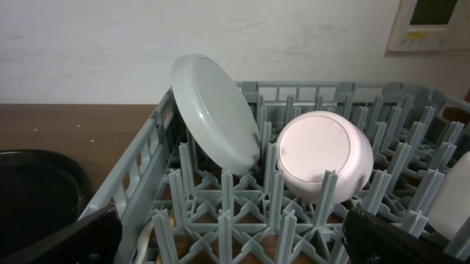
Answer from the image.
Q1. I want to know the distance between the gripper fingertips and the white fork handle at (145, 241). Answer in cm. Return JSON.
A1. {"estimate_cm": 20.3}

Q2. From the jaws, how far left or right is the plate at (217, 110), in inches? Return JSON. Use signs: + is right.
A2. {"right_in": -0.8}

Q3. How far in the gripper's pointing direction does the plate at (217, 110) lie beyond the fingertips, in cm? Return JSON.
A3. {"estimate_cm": 20.0}

